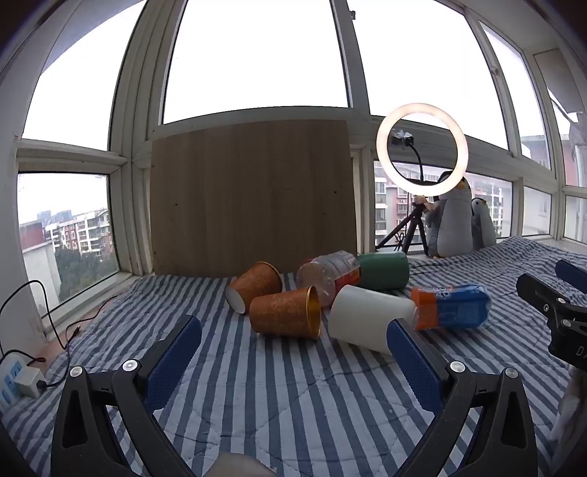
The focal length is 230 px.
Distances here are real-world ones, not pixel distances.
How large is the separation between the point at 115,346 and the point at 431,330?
478 millimetres

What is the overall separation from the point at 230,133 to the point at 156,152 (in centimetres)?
22.6

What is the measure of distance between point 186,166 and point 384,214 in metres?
0.612

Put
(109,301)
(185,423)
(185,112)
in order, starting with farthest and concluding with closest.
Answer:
(185,112)
(109,301)
(185,423)

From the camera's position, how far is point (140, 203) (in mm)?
570

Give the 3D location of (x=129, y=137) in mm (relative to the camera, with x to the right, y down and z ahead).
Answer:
(-517, -354, 500)

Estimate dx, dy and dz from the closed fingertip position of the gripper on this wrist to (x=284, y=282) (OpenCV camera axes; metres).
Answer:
(-0.021, 0.035, 0.359)

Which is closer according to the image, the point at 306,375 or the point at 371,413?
the point at 371,413

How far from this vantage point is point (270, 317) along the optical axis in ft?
0.916

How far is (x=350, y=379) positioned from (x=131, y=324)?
36.0 centimetres

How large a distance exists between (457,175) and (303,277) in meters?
0.476

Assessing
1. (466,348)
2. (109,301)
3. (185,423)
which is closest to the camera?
(185,423)

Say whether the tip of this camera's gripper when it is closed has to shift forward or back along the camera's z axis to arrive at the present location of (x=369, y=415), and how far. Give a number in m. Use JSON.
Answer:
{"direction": "forward", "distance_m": 0.028}

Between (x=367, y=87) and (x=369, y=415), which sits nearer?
(x=369, y=415)

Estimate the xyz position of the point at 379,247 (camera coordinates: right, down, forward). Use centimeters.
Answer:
(27.2, -1.1, 68.8)

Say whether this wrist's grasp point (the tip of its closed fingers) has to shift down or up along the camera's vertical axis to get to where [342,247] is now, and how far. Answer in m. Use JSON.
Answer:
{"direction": "up", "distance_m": 0.043}

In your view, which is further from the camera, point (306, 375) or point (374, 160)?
point (374, 160)

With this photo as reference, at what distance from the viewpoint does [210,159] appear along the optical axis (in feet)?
1.715

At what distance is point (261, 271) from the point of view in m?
0.390

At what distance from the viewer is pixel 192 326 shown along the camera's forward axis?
97 millimetres

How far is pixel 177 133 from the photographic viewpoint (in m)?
0.533

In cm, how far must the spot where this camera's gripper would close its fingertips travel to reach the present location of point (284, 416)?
12.4

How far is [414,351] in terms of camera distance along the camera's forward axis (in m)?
0.076

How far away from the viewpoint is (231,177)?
0.532 meters

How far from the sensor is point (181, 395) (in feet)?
0.591

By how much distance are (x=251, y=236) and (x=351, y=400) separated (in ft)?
1.459

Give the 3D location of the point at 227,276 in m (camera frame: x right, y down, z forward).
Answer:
(-0.173, 0.068, 0.561)
